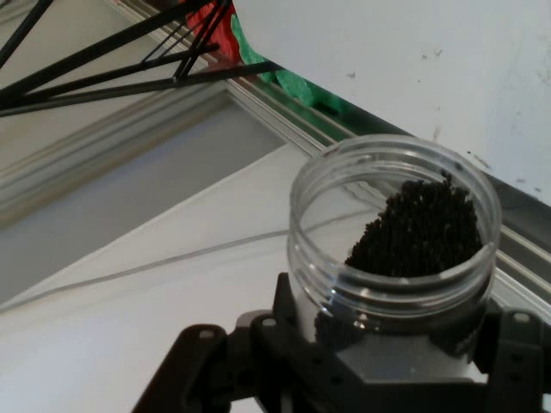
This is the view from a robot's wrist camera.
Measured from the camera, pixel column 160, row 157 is 1.024 meters away.
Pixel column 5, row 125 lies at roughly 1.198 meters from the camera.
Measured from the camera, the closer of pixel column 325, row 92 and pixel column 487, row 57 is pixel column 487, row 57.
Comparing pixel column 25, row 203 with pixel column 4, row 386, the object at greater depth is pixel column 25, row 203.
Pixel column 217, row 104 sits 1.128 meters from the camera.
